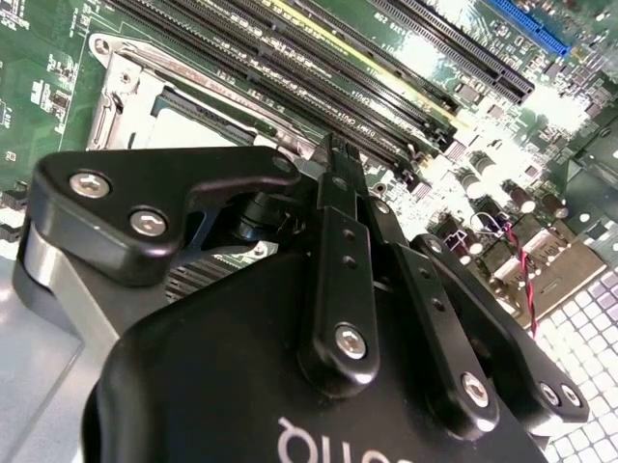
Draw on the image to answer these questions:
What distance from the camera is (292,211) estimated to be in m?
0.12

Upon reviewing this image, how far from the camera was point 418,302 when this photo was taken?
0.292 feet

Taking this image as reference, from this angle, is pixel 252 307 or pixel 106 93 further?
pixel 106 93

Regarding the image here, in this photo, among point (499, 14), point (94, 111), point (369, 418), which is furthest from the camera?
point (94, 111)

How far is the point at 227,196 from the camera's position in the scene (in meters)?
0.10

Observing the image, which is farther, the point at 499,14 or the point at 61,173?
the point at 499,14

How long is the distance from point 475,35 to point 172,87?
0.386ft

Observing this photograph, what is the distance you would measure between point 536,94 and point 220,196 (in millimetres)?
135

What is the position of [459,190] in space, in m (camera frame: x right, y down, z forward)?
(0.071, -0.019, 0.178)

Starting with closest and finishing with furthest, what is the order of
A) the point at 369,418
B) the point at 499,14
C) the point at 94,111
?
1. the point at 369,418
2. the point at 499,14
3. the point at 94,111

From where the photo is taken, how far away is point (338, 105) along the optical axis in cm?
15.5

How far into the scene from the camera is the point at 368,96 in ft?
0.50

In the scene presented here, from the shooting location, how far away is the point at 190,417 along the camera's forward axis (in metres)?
0.05

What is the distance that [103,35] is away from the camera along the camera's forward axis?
0.470ft

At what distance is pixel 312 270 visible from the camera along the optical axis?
0.283 feet

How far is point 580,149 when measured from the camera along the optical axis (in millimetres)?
165

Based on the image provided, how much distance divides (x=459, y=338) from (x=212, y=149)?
7.9 cm

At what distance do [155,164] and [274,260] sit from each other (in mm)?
35

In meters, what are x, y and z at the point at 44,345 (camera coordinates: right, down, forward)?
(-0.120, 0.053, 0.174)

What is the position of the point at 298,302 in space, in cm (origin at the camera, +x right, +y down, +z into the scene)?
(-0.2, 1.5, 8.1)

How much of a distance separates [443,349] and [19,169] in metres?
0.20

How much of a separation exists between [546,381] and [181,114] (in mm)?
151
